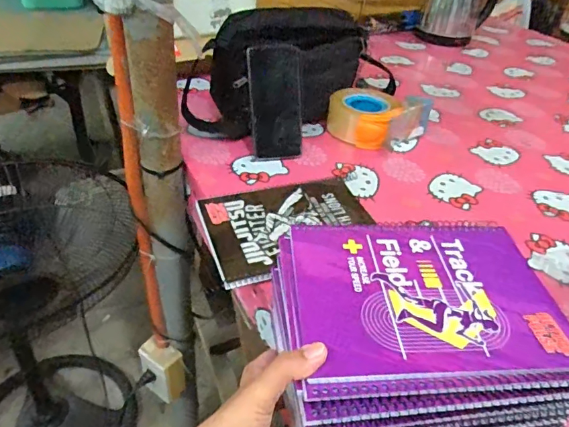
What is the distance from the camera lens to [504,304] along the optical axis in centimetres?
34.2

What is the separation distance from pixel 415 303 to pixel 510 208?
0.381 meters

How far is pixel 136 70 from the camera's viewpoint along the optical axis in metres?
0.565

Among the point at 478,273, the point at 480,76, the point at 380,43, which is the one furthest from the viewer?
the point at 380,43

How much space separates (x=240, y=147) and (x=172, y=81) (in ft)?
0.569

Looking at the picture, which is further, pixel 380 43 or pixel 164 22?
pixel 380 43

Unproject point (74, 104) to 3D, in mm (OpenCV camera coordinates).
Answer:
(-798, -413, 1707)

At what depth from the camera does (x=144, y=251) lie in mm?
753

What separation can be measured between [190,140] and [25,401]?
90.7cm

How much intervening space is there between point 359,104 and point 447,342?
20.81 inches

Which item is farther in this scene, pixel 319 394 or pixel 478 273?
pixel 478 273

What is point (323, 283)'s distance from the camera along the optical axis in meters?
0.349

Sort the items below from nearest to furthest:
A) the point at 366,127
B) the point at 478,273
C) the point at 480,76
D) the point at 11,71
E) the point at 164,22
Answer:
the point at 478,273 < the point at 164,22 < the point at 366,127 < the point at 480,76 < the point at 11,71

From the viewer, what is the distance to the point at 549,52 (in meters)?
1.242

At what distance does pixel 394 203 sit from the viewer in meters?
0.626

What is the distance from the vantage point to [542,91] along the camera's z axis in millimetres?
997

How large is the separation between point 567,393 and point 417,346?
0.103 meters

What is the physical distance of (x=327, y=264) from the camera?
0.363 m

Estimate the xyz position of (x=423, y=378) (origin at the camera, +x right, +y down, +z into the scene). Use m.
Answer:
(0.089, 0.106, 0.291)

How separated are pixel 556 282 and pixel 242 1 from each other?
2.485 ft

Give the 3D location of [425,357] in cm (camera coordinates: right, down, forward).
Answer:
(9.4, 9.5, 29.9)

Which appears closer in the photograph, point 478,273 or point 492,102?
point 478,273

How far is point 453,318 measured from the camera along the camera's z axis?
32.7cm
